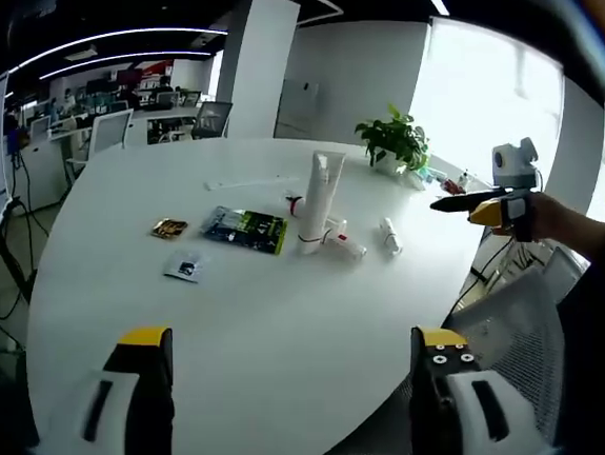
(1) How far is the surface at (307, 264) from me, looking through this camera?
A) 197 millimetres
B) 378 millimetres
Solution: B
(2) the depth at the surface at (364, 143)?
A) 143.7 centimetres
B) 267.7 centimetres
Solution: B
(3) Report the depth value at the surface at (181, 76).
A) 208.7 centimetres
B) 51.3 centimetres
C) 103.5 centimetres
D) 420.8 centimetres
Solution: D
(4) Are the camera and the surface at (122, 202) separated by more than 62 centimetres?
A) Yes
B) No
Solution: B
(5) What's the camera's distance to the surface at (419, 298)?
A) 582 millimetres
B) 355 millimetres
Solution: B
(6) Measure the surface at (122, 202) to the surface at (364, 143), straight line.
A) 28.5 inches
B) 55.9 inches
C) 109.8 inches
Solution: C
